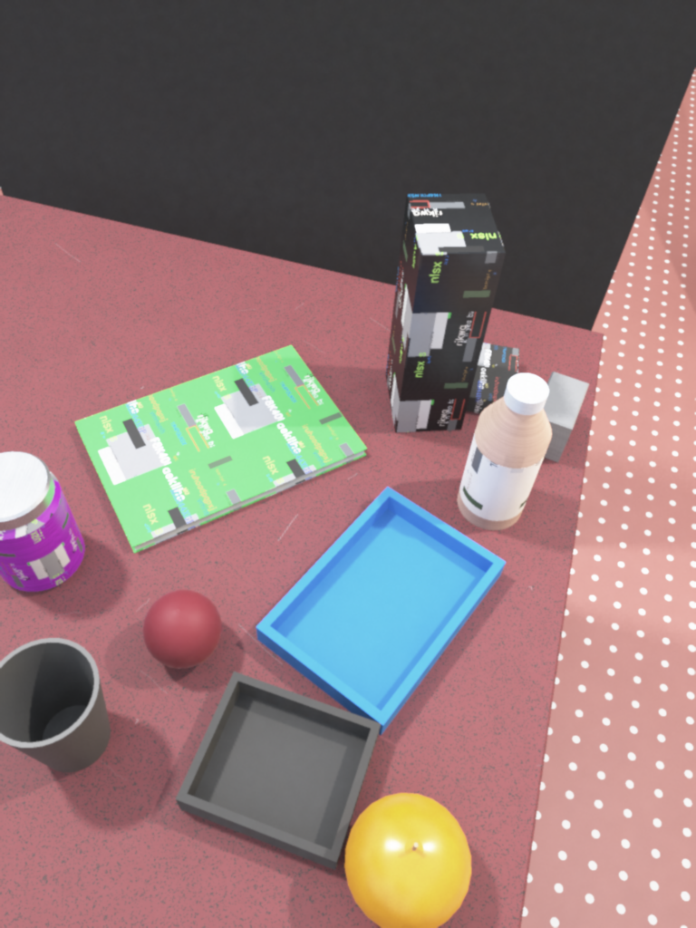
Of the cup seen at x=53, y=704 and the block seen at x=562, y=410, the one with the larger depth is the block.
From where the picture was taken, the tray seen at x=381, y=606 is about 606 millimeters away.
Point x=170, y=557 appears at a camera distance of 628 millimeters.
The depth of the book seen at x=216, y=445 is 689 millimeters.
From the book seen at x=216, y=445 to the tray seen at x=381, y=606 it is 212 millimeters.
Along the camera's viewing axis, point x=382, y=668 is 575 millimeters out.
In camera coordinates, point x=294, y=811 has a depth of 511 millimeters.
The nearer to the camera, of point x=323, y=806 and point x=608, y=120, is point x=323, y=806.
